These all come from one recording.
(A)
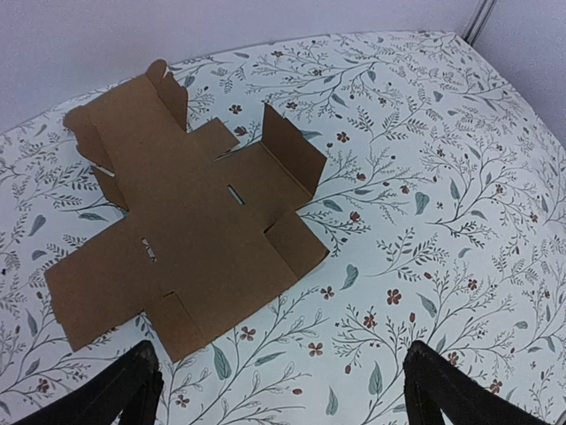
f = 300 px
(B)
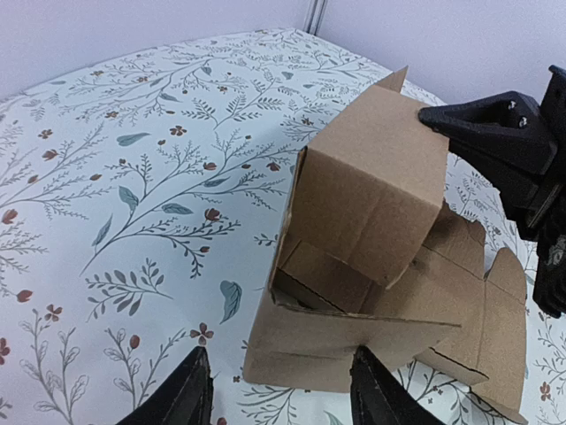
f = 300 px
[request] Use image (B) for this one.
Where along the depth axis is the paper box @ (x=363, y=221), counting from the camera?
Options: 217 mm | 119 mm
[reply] 119 mm
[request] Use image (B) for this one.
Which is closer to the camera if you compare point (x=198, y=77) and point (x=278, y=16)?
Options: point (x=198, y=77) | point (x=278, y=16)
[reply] point (x=198, y=77)
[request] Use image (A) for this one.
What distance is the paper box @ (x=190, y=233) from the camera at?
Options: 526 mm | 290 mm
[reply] 290 mm
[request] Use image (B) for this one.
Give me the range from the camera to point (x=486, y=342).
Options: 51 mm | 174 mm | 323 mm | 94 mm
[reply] 174 mm
